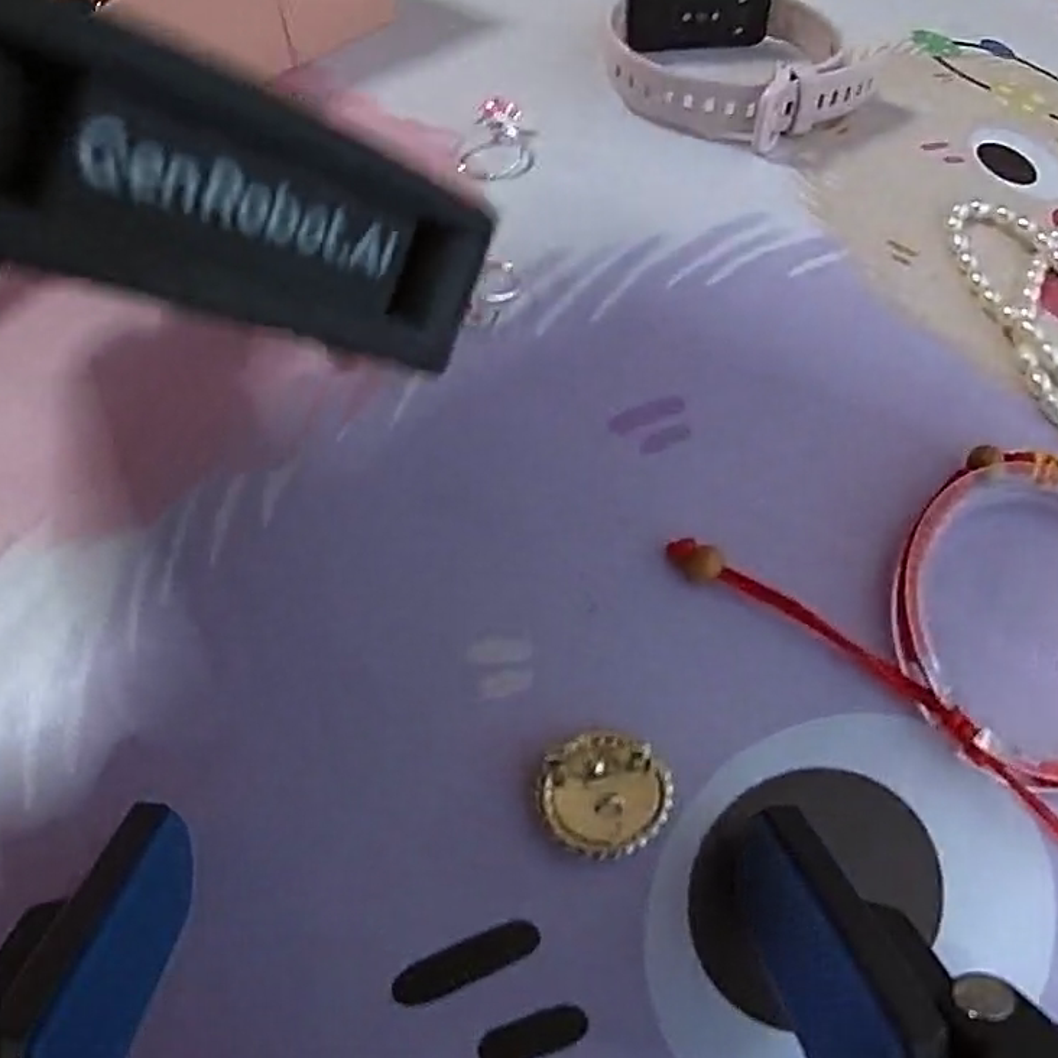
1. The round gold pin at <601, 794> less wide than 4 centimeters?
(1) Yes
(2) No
(1) Yes
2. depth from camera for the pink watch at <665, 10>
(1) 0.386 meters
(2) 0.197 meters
(2) 0.197 meters
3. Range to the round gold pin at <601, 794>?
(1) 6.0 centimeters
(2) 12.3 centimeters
(2) 12.3 centimeters
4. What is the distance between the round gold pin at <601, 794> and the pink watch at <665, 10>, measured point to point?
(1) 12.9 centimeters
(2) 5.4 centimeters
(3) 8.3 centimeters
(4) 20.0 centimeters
(4) 20.0 centimeters
